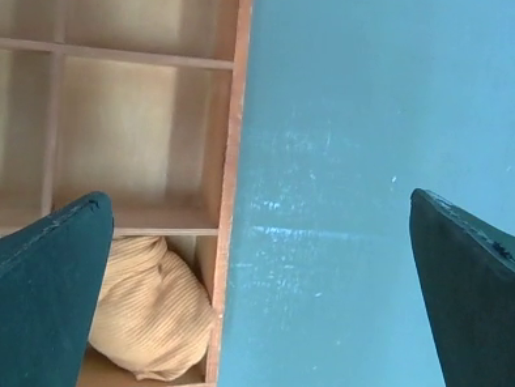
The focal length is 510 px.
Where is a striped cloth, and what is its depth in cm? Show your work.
Pixel: (153, 314)
Edge pixels: (139, 379), (170, 251)
Size in pixels = sqrt((170 - 139)**2 + (379 - 251)**2) = 132 px
Physical size ~ 6.6 cm
Depth = focal length * physical size / size in pixels = 510 * 6.6 / 132 = 25.5 cm
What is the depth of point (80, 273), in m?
0.124
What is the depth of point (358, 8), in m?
0.328
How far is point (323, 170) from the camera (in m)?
0.331
